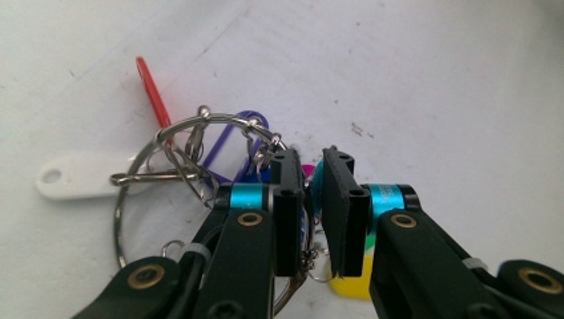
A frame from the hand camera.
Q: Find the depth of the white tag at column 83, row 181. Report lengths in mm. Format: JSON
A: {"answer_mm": 131}
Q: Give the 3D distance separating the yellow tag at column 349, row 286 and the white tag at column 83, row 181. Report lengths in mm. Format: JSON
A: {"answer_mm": 136}
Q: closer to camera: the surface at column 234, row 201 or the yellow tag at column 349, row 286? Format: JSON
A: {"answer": "surface at column 234, row 201"}
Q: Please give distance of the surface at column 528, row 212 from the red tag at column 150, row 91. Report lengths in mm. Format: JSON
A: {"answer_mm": 242}
